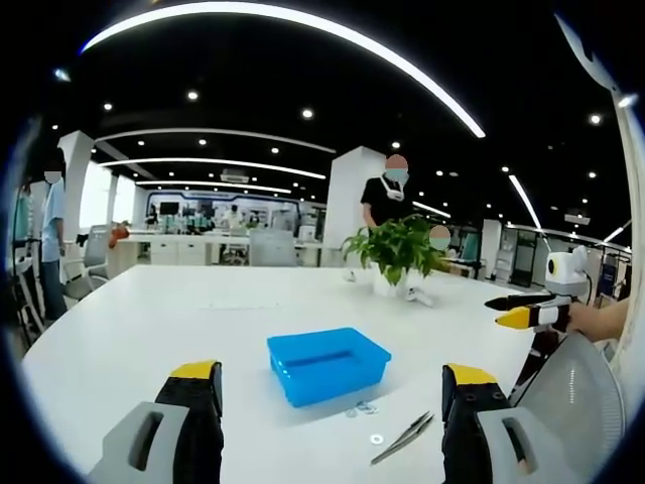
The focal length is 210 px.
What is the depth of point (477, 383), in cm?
7.2
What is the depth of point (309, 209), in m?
5.001
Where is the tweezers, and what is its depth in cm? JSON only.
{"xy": [417, 428], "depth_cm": 20.1}
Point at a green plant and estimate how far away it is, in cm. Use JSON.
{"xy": [399, 246], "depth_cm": 69.8}
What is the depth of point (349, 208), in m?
3.129
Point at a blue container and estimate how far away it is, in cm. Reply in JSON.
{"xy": [320, 365], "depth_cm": 33.9}
